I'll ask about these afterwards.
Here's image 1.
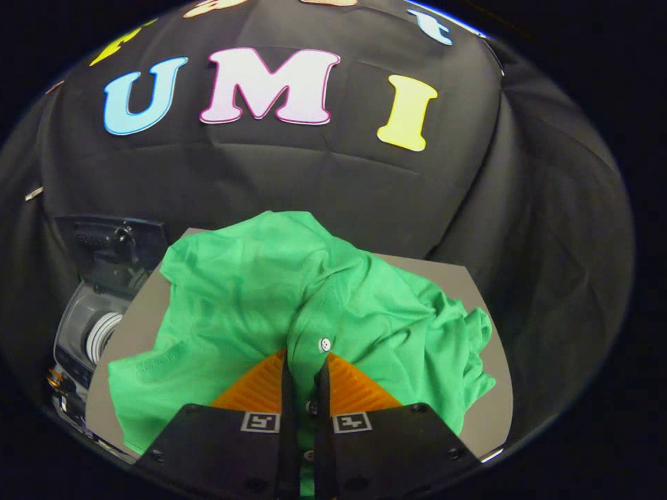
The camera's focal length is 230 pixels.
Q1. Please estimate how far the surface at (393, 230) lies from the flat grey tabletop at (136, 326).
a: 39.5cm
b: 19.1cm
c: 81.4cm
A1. c

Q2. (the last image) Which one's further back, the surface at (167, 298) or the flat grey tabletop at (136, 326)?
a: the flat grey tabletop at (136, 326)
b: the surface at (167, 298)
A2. b

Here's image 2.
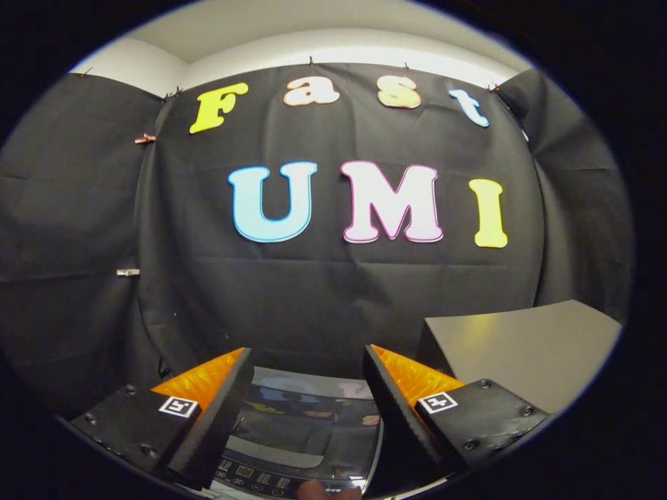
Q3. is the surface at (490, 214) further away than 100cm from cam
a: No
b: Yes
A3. a

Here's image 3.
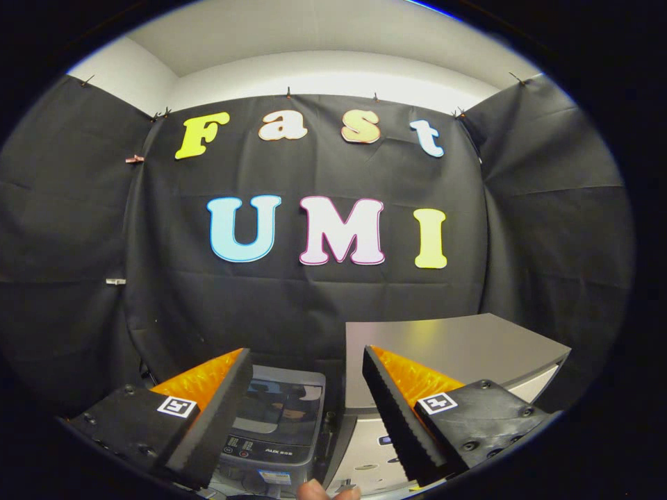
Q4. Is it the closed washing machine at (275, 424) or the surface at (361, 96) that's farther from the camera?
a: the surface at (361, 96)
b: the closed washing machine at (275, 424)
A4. a

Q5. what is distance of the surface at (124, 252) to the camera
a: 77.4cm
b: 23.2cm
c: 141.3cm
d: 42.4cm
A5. a

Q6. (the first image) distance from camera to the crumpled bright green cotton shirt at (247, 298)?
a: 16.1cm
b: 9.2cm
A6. a

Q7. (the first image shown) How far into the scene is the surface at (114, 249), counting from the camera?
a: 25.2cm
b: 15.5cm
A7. a

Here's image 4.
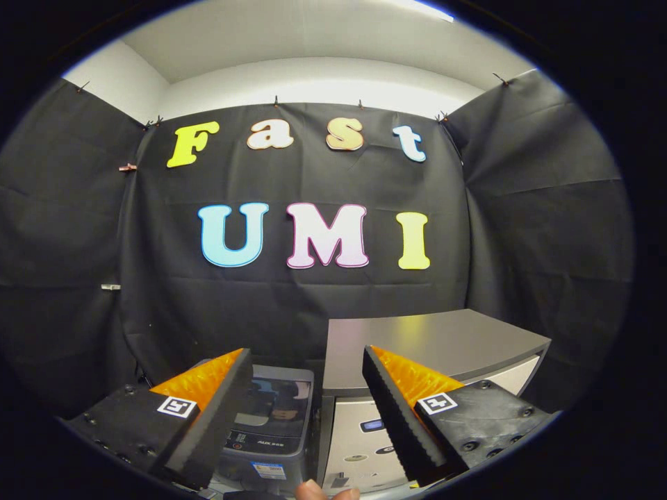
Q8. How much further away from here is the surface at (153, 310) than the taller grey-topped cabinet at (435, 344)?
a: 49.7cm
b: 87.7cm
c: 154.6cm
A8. a

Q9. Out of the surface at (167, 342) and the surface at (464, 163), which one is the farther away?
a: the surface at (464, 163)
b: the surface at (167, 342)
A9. a

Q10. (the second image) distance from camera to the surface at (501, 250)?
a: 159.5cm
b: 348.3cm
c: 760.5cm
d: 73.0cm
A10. d

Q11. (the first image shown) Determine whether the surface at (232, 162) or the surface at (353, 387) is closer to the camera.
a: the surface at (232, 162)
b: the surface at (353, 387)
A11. b

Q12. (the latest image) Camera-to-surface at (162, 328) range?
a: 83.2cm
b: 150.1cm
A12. a

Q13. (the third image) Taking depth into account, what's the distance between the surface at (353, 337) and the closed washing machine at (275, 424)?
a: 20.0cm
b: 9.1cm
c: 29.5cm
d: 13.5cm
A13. c

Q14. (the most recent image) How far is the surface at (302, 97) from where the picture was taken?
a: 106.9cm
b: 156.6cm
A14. a

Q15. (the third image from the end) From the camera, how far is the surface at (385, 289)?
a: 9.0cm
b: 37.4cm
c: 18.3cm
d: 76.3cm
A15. d

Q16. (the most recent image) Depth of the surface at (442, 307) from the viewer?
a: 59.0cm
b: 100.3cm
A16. b

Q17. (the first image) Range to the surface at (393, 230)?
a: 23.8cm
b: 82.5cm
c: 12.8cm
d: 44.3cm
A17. b

